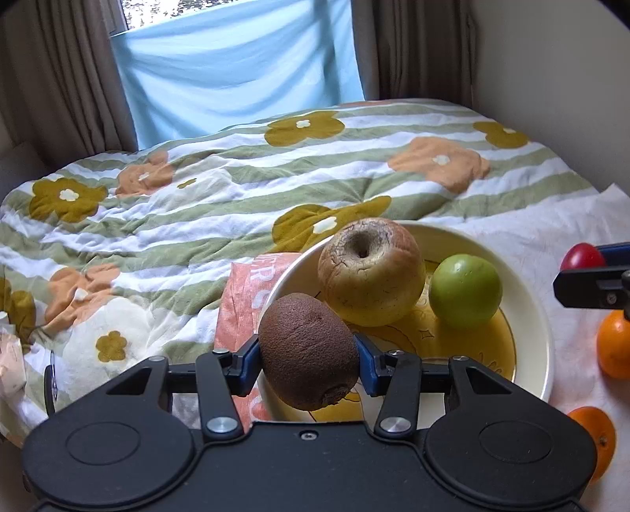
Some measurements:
please estimate depth for the green fruit at pixel <466, 290>
[inches]
6.4 inches
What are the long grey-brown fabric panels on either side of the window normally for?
Blocking light and giving privacy
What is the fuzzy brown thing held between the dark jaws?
Kiwi
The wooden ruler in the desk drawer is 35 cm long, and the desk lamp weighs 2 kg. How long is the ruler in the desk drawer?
The ruler in the desk drawer is 35 cm long.
Which is further off, the kiwi at pixel <309, 353> or the wrinkled apple at pixel <372, 272>?
the wrinkled apple
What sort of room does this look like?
A bedroom
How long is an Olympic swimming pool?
An Olympic swimming pool is 50 metres long.
